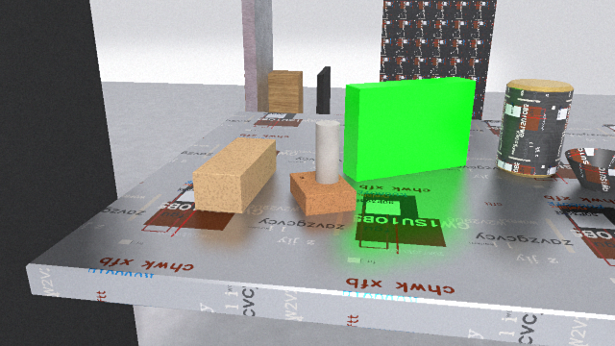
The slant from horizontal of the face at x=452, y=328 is 90 degrees.
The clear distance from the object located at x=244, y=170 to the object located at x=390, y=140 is 8.4cm.
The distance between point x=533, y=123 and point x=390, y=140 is 16.7cm.
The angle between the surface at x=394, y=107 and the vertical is 0 degrees.
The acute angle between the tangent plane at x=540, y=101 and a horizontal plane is 90 degrees.
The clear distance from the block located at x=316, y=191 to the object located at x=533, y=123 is 22.0cm.
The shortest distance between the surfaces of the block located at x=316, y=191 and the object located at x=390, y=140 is 3.1cm.
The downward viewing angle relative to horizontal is 20 degrees.
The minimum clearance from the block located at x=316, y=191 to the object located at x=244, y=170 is 3.3cm.
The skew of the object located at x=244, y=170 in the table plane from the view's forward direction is 11 degrees.
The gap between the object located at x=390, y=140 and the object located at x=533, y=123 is 3.7cm.
